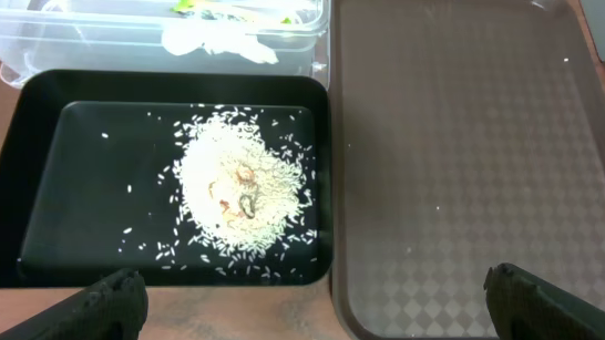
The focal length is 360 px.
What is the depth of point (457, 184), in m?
0.352
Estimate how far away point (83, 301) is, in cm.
7.2
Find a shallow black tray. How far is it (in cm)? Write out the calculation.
Pixel: (61, 208)
Endpoints: (147, 73), (148, 284)
Span in pixels = √((148 − 147)² + (284 − 73)²) = 211 px
True span ≈ 18.7 cm
Depth = focal length × true span / span in pixels = 360 × 18.7 / 211 = 31.9 cm
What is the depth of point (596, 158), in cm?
37.5
